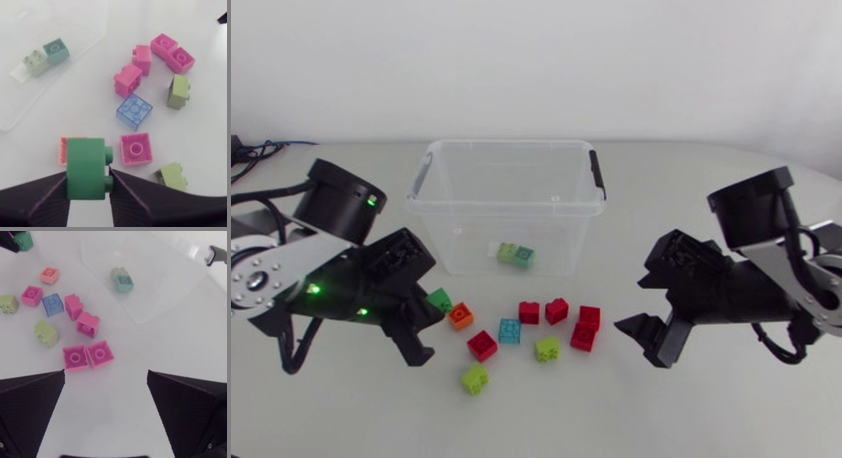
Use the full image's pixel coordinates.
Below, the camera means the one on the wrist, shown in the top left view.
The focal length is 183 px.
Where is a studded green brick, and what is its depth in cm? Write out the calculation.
Position in the image: (84, 159)
Endpoints: (89, 138), (89, 200)
Apparent size = 200 - 138 = 62 px
Real size ≈ 3.4 cm
Depth = focal length * real size / apparent size = 183 * 3.4 / 62 = 10.0 cm
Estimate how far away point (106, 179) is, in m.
0.10
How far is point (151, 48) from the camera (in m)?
0.25
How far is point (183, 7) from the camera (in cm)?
30.0
